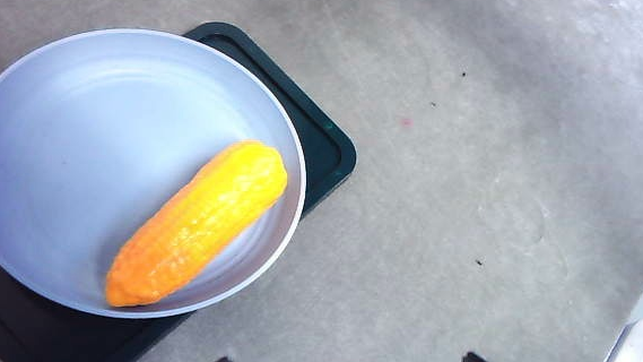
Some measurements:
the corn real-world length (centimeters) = 13.4
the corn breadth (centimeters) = 4.2
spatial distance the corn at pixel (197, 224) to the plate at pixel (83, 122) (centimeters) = 11.7
